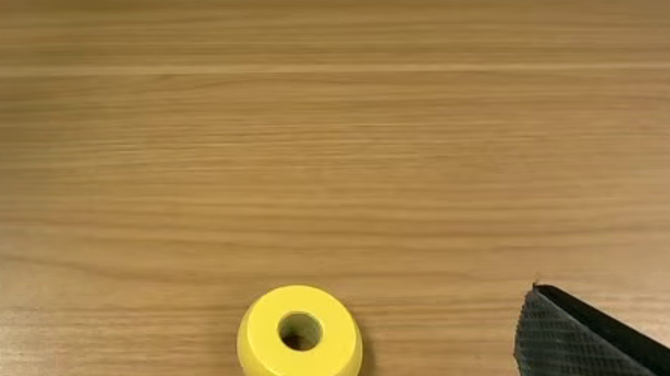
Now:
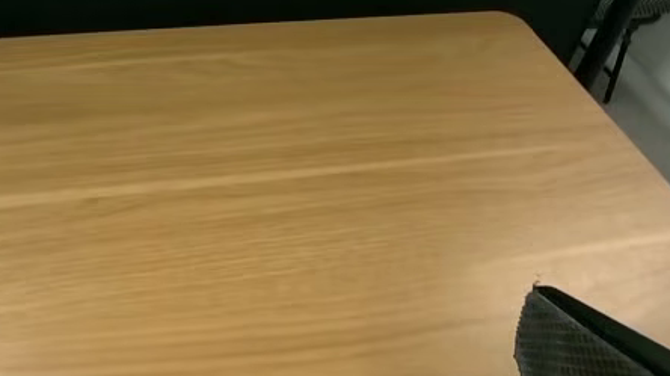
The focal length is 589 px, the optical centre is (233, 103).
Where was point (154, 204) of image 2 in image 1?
[240, 84]
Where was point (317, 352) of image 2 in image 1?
[452, 240]
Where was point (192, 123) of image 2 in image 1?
[285, 19]
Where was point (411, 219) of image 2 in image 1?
[563, 118]
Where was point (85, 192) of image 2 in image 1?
[159, 69]
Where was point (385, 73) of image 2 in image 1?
out of view
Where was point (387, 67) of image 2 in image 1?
out of view
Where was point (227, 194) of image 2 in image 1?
[327, 80]
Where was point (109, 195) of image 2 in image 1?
[187, 73]
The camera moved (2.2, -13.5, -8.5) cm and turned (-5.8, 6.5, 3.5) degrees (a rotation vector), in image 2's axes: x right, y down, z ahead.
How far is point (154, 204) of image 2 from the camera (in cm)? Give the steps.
Same point in image 1: (240, 84)
Lens distortion: small
Corrected for the turn = (240, 84) rotated by (5.8, -6.5, -3.5) degrees = (170, 25)
Disparity in y = 25 - 204 = -179 px
Pixels from centre = 25 - 103 = -78 px
Depth = (focal length * move down - pixels from centre * move ahead) / disparity = (589 * (-13.5) - (-78) * (-8.5)) / (-179) = (-7951.5 - 663) / (-179) = -8614.5 / (-179) = 48.1 cm
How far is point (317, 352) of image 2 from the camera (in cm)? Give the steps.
Same point in image 1: (452, 240)
Lens distortion: small
Corrected for the turn = (452, 240) rotated by (5.8, -6.5, -3.5) degrees = (381, 164)
Disparity in y = 164 - 352 = -188 px
Pixels from centre = 164 - 103 = 61 px
Depth = (focal length * move down - pixels from centre * move ahead) / disparity = (589 * (-13.5) - 61 * (-8.5)) / (-188) = (-7951.5 - (-518.5)) / (-188) = -7433 / (-188) = 39.5 cm
